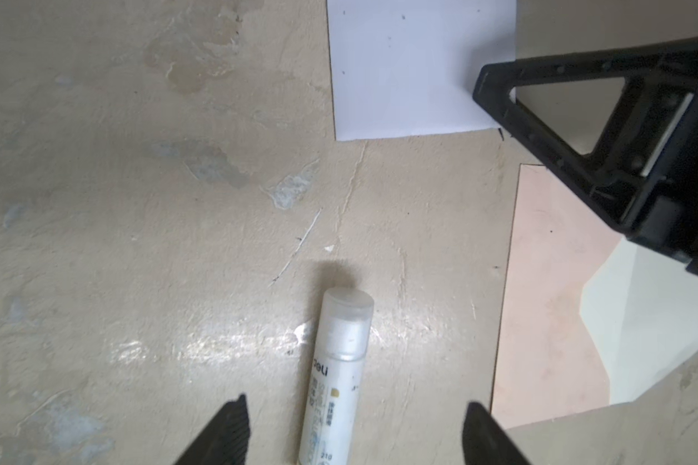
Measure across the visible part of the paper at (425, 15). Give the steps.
Actual size ≈ 8.9 cm
Endpoints: (328, 15), (514, 15)
Size in the image = 514 - 328 = 186 px
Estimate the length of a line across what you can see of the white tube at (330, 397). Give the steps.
Actual size ≈ 2.5 cm
Endpoints: (307, 394), (357, 402)
Size in the image = √((357 - 307)² + (402 - 394)²) = 51 px
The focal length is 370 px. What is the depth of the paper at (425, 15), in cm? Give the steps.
Distance from the camera = focal length · actual size / size in the image = 370 · 8.9 / 186 = 17.7 cm
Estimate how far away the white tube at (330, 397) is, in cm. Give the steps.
Distance from the camera = focal length · actual size / size in the image = 370 · 2.5 / 51 = 18.1 cm
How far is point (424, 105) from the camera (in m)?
0.18
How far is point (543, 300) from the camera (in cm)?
24.3
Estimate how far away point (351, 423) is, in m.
0.18
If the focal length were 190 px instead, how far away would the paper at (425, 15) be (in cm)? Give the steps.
Distance from the camera = focal length · actual size / size in the image = 190 · 8.9 / 186 = 9.1 cm
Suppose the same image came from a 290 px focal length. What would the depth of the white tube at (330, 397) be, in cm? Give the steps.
Distance from the camera = focal length · actual size / size in the image = 290 · 2.5 / 51 = 14.2 cm
